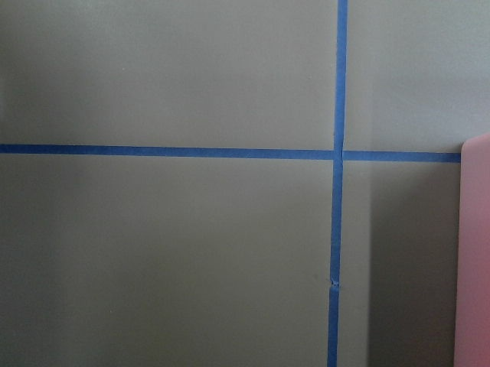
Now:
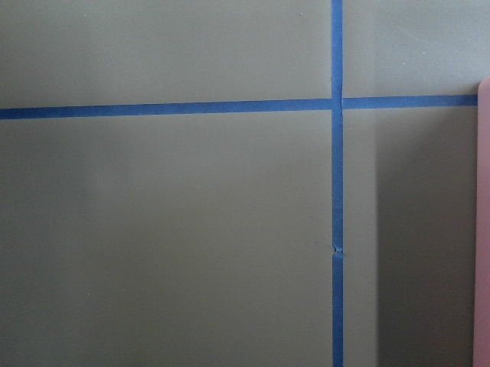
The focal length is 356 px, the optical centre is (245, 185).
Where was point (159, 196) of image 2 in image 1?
[179, 228]
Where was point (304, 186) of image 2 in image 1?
[307, 226]
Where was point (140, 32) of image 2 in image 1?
[171, 85]
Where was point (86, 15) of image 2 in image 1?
[124, 68]
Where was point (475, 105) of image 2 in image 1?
[458, 162]
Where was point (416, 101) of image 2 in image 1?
[407, 156]
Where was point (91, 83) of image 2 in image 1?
[125, 127]
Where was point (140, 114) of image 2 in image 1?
[166, 155]
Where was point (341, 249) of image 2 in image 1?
[337, 283]
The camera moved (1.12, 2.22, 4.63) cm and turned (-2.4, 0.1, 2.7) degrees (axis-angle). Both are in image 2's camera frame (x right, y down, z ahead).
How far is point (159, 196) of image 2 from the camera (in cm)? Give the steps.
Same point in image 1: (179, 228)
Lens distortion: small
Corrected for the turn = (179, 228) rotated by (2.4, -0.1, -2.7) degrees = (180, 216)
Shift in x = 180 - 159 = 21 px
Pixels from centre = 180 - 245 = -65 px
Depth = (focal length * move right - pixels from centre * move ahead) / shift = (356 * 1.12 - (-65) * 4.63) / 21 = (398.72 - (-300.95)) / 21 = 699.67 / 21 = 33.3 cm
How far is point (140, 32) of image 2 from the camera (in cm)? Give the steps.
Same point in image 1: (171, 85)
Lens distortion: small
Corrected for the turn = (171, 85) rotated by (2.4, -0.1, -2.7) degrees = (164, 72)
Shift in y = 72 - 32 = 40 px
Pixels from centre = 72 - 185 = -113 px
Depth = (focal length * move down - pixels from centre * move ahead) / shift = (356 * 2.22 - (-113) * 4.63) / 40 = (790.32 - (-523.19)) / 40 = 1313.51 / 40 = 32.8 cm
